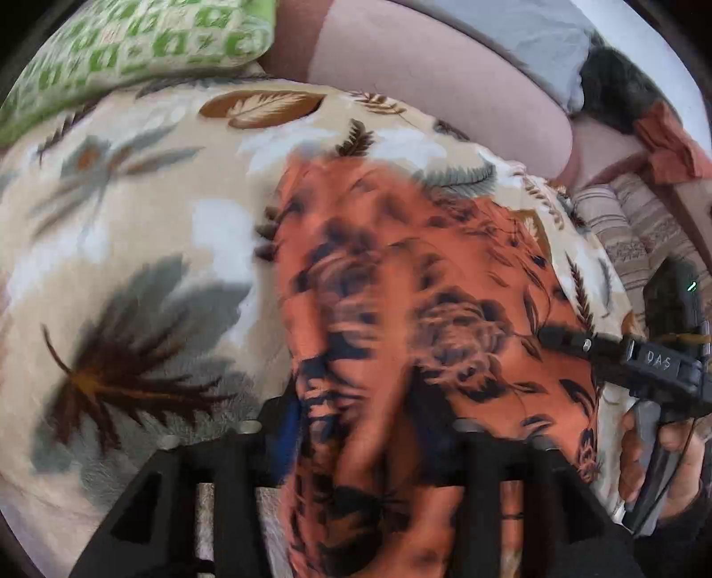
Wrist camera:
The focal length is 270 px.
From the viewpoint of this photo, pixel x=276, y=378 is 124mm away.
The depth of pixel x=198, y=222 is 149mm.
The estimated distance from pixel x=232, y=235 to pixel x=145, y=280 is 61mm.
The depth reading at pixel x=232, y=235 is 154mm.
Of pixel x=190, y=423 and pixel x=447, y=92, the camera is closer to pixel x=190, y=423.
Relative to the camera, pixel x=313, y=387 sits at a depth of 99mm.
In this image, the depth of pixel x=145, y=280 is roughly 120mm.
